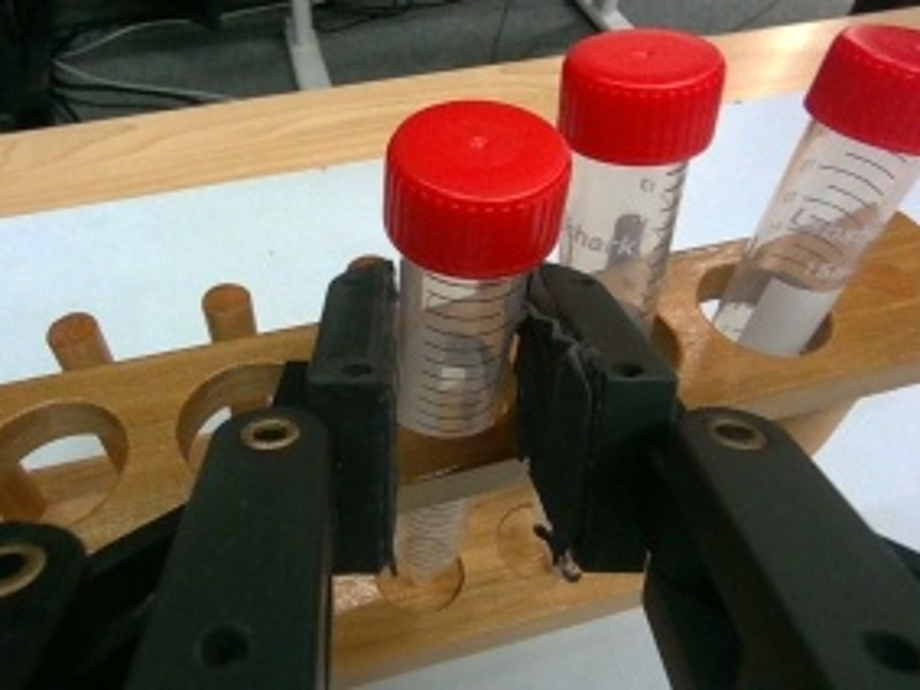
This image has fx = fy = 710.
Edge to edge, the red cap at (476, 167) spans 0.7 inches.
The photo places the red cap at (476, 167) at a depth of 2.7 inches.
